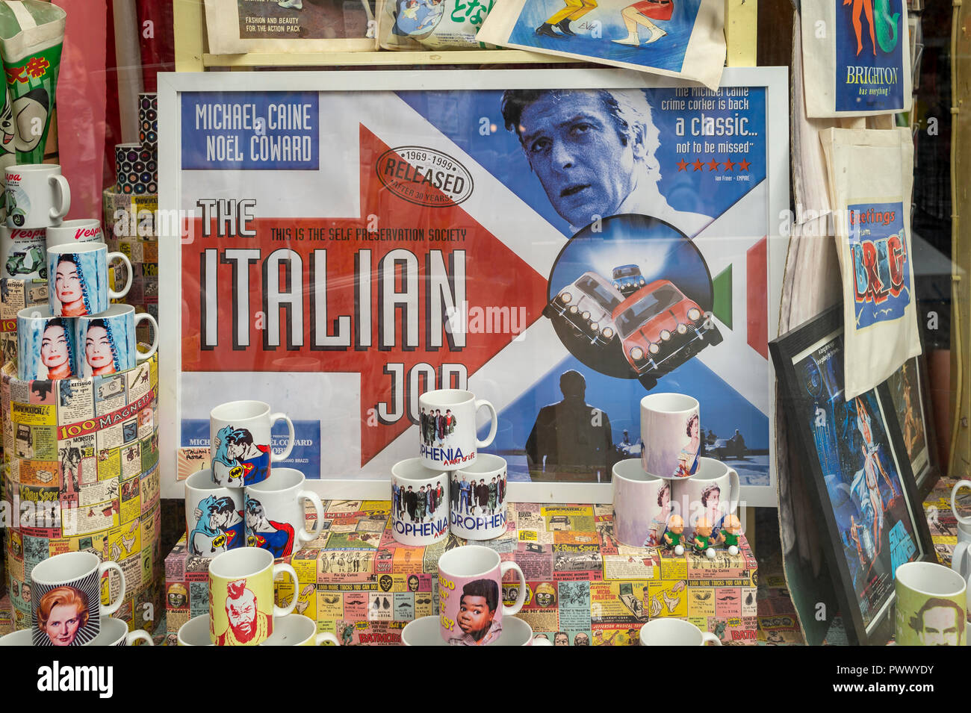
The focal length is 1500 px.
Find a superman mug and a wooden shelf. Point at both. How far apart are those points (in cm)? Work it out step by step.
Superman mug: pixel (245, 443), depth ~ 179.7 cm
Wooden shelf: pixel (382, 58), depth ~ 186.9 cm
Difference in the image plane ~ 50.1 cm
Depth difference = 186.9 - 179.7 = 7.2 cm
Total distance = sqrt(difference in the image plane**2 + depth difference**2) = sqrt(50.1**2 + 7.2**2) = 50.6 cm
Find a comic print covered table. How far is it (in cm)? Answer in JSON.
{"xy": [534, 540], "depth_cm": 180.6}
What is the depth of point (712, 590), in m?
1.75
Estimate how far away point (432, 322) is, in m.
1.91
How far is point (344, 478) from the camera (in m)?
1.94
